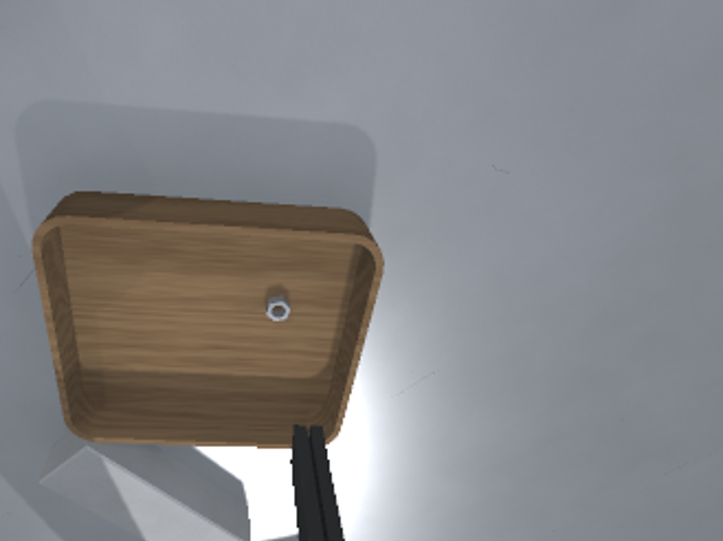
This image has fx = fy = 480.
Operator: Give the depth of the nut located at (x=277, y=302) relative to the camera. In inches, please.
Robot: 8.2 inches
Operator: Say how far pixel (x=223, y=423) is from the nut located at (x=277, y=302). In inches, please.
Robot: 2.9 inches
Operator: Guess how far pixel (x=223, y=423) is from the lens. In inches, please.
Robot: 9.0 inches
